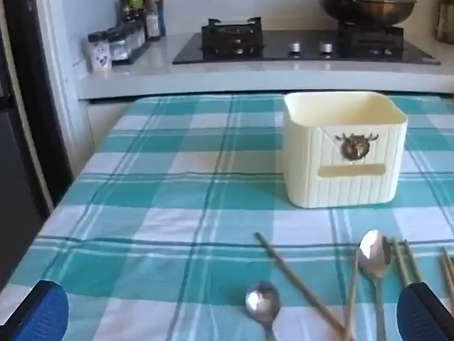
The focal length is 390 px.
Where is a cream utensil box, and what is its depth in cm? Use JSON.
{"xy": [341, 139], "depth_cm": 48.0}
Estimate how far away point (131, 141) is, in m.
0.757
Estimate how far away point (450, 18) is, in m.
1.193
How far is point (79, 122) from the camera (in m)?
0.984
